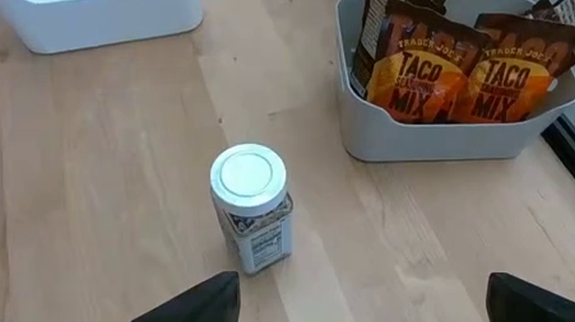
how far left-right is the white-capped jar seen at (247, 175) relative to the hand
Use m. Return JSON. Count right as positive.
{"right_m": -0.056}

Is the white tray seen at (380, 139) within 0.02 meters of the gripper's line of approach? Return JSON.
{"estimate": false}

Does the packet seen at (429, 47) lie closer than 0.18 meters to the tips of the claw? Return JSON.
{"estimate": false}

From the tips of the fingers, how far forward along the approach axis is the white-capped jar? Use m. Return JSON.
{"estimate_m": 0.138}

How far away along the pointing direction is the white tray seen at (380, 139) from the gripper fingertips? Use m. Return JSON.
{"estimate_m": 0.249}

